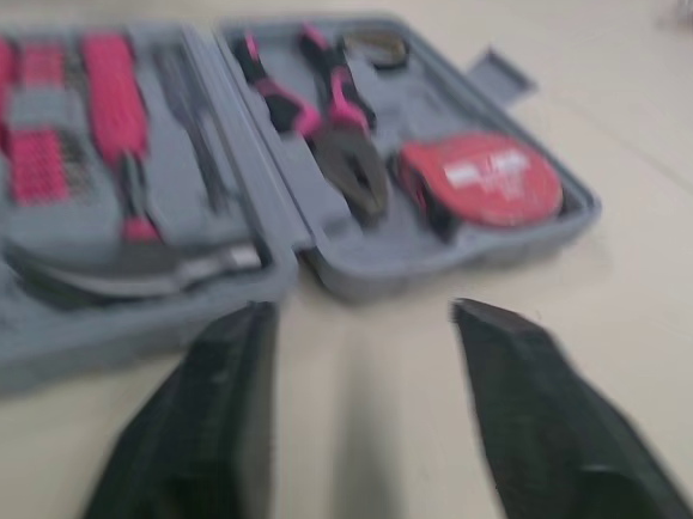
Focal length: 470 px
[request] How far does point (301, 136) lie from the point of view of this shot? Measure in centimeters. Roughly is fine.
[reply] about 20 centimeters
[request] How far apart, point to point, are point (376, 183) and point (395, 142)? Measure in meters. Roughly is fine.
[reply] about 0.04 meters
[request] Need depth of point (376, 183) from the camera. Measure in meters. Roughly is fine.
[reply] about 0.19 meters
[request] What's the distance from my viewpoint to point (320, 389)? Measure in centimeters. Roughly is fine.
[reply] about 14 centimeters
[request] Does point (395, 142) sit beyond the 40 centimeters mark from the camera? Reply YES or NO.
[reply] NO
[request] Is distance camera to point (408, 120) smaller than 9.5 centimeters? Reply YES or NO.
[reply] NO
